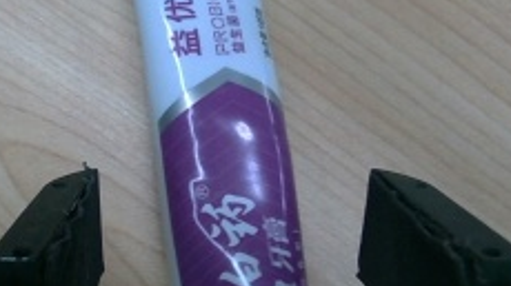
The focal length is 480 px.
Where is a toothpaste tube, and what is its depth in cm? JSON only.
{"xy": [234, 233], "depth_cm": 11.6}
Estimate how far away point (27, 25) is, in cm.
14.8
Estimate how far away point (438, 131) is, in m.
0.149
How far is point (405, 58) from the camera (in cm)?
15.4
